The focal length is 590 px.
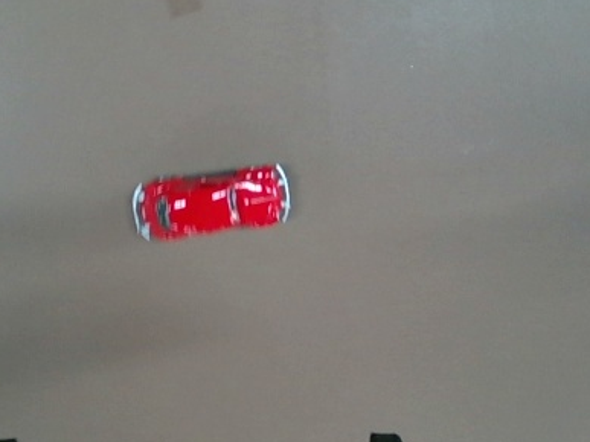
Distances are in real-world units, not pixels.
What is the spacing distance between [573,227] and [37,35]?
0.434 metres

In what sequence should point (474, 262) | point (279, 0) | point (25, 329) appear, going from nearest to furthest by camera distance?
point (279, 0)
point (25, 329)
point (474, 262)

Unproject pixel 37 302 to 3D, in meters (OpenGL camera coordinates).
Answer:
(-0.203, -0.064, -0.446)

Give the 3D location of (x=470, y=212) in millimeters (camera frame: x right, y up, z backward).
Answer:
(136, 7, -477)

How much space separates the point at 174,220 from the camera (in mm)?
425

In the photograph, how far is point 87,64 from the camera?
1.353ft

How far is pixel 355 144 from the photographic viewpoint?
45.3cm

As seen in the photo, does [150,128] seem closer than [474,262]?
Yes

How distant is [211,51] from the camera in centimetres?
42.3

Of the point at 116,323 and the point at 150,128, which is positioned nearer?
the point at 150,128

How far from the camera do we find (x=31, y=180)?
425 mm

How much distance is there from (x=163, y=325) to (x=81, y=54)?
0.708 feet

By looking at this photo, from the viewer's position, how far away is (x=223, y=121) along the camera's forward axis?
0.435 meters

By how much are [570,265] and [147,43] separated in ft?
1.230

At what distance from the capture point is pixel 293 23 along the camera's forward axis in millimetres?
426

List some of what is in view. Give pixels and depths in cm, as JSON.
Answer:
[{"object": "red beetle toy", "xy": [211, 201], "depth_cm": 42.3}]

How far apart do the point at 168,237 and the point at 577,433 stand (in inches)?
15.47

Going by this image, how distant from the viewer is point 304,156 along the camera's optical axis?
0.450 metres
